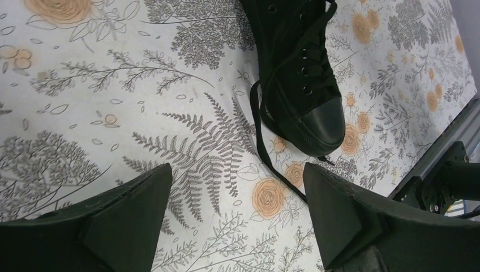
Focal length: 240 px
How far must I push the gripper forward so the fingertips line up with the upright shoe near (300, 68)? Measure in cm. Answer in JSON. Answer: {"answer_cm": 11.0}
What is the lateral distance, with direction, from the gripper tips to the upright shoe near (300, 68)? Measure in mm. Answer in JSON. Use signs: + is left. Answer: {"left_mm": -56}
